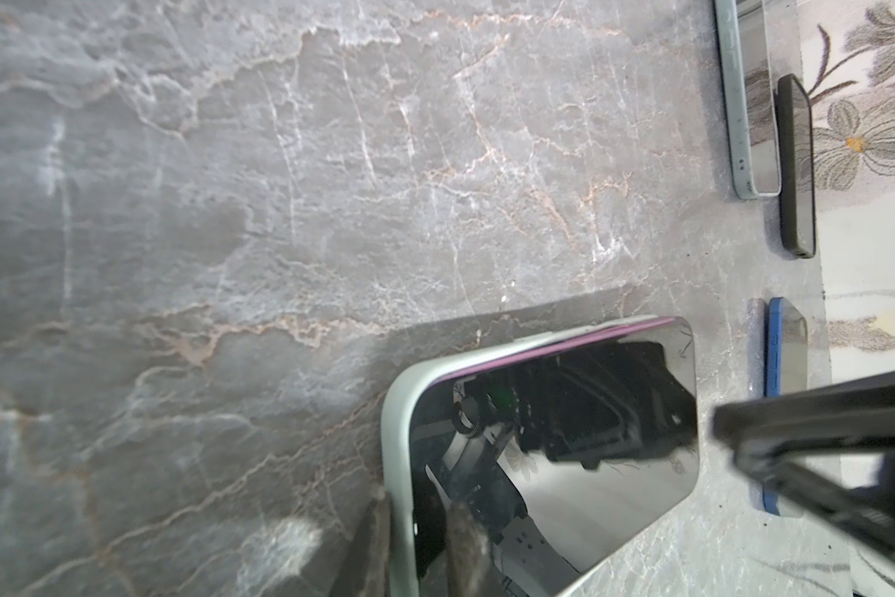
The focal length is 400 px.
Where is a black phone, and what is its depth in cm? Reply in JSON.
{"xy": [792, 102], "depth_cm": 35.1}
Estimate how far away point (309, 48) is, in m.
0.096
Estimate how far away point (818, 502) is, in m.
0.140
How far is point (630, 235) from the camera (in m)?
0.184
